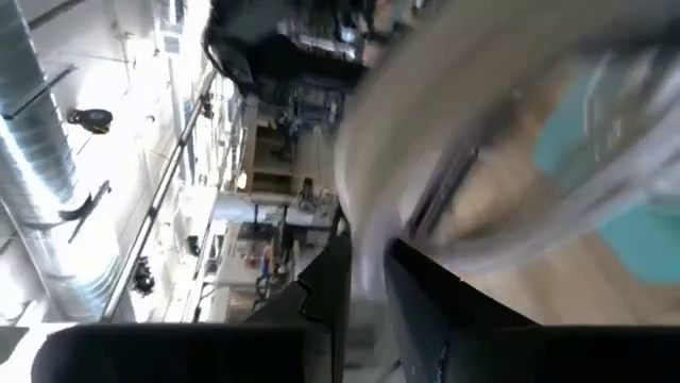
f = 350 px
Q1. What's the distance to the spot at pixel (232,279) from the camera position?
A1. About 177.4in.

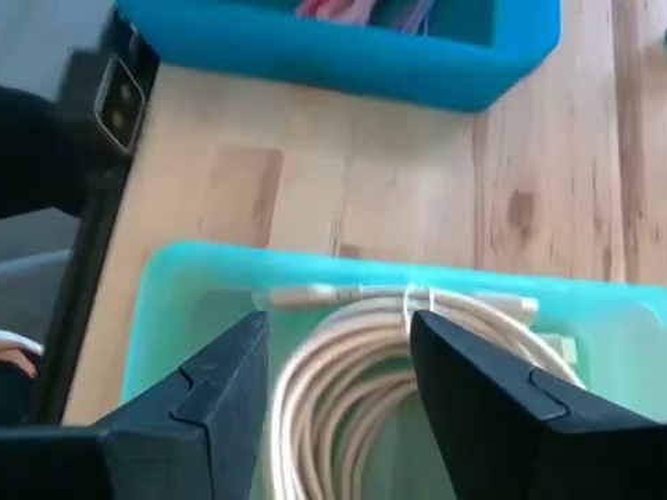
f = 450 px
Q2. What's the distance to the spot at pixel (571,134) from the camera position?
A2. About 12.4in.

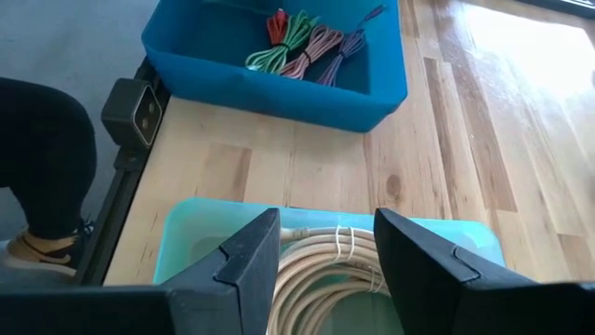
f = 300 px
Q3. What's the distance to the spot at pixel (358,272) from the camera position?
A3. About 9.6in.

